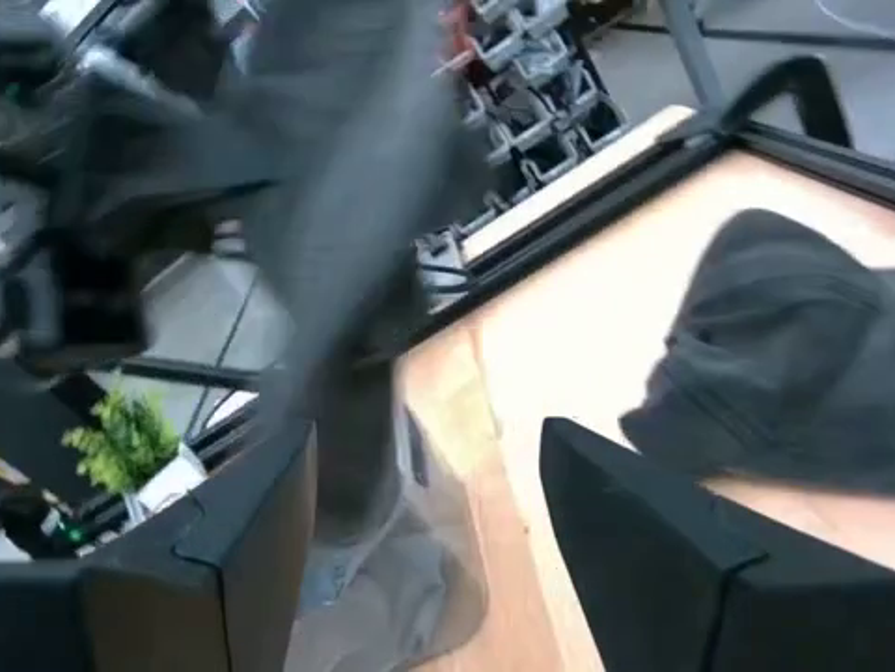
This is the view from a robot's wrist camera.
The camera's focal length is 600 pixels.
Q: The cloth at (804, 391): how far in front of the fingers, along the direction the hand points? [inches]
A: 6.5 inches.
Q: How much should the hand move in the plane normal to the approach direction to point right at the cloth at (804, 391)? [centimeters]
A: Right by 20.2 centimeters; down by 6.9 centimeters.
